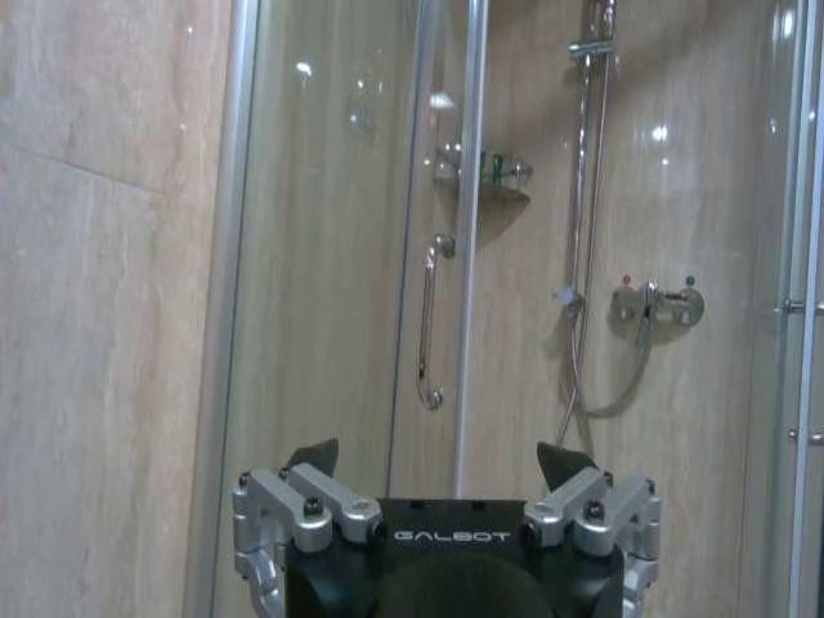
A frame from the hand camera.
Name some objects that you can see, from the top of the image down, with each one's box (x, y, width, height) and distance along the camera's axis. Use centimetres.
chrome shower rail: [556, 0, 61, 452], 119.0 cm
glass shower door: [389, 0, 99, 498], 51.4 cm
corner shower shelf: [434, 149, 99, 56], 129.1 cm
small green bottle: [492, 154, 13, 33], 129.1 cm
chrome door handle: [417, 233, 39, 178], 50.8 cm
silver shower hose: [556, 315, 97, 130], 108.1 cm

